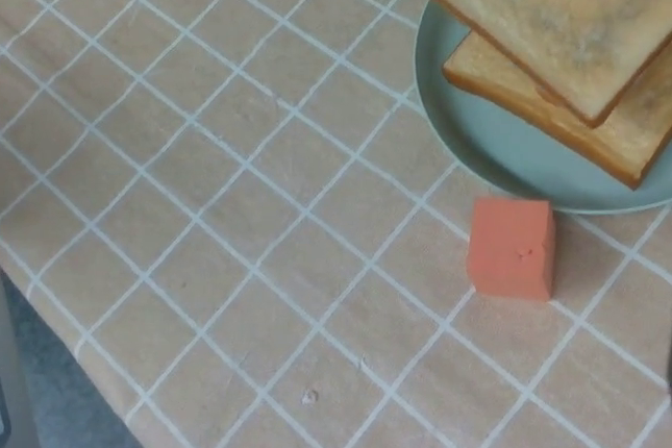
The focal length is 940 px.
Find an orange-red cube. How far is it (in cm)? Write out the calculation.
Location: (508, 260)
Edges: (508, 297), (515, 200)
Size in the image = sqrt((515 - 508)^2 + (297 - 200)^2) = 97 px
Actual size ≈ 4.4 cm
Depth = focal length * actual size / size in the image = 940 * 4.4 / 97 = 42.6 cm
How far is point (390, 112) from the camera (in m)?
0.509
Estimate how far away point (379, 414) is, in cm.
43.3
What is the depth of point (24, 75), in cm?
59.2
